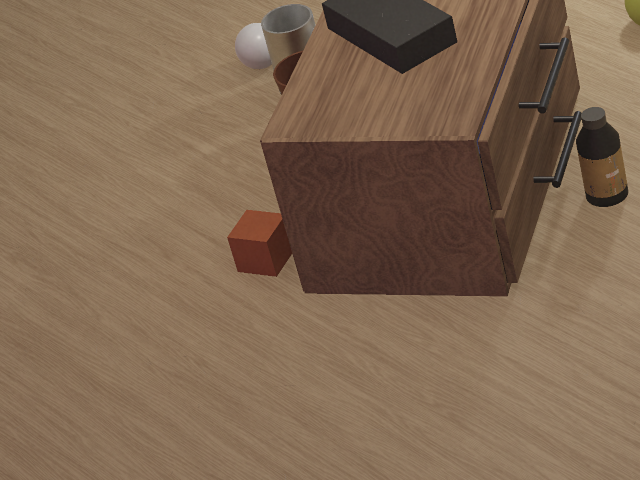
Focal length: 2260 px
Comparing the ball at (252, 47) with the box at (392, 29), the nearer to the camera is the box.
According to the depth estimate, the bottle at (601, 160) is 279 centimeters from the camera.
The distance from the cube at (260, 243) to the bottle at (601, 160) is 44 centimeters.
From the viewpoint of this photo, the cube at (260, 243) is 284 centimeters away.
